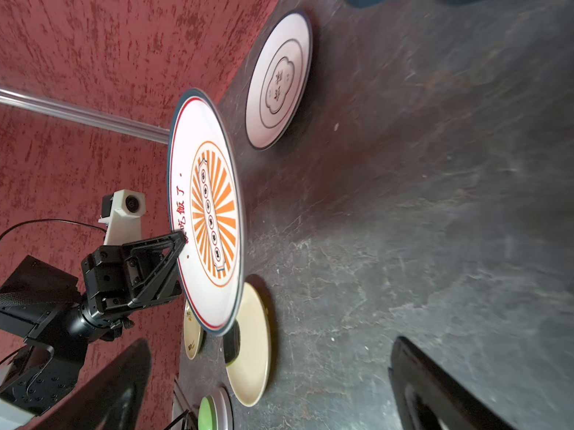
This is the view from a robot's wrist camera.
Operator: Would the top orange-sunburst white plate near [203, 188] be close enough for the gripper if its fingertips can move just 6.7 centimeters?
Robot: No.
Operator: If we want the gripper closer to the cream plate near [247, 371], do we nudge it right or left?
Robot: Left.
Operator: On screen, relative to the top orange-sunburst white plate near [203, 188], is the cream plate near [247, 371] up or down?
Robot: Down.
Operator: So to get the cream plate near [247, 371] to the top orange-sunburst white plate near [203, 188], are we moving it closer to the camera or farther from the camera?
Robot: Closer.
